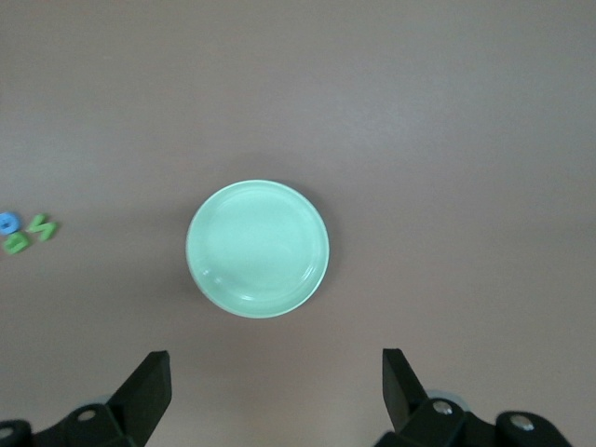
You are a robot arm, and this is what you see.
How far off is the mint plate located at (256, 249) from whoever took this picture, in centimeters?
The mint plate located at (256, 249) sits about 52.7 centimeters away.
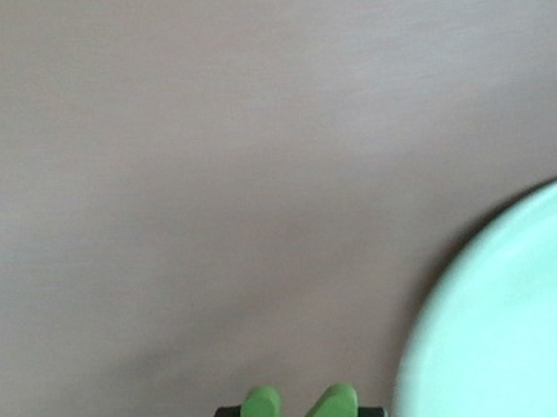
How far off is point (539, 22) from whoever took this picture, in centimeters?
Point (539, 22) sits about 22.4 centimeters away.
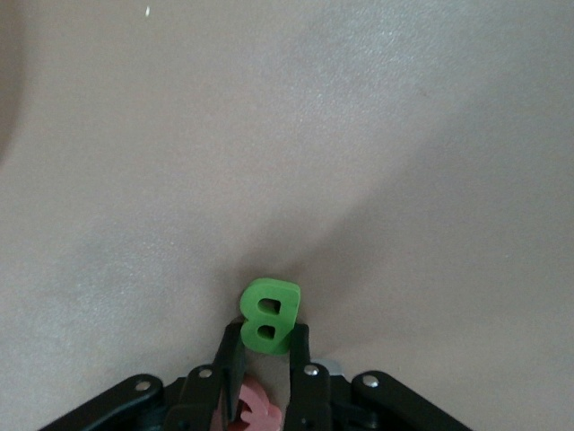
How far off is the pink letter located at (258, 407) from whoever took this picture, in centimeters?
The pink letter located at (258, 407) sits about 15.1 centimeters away.
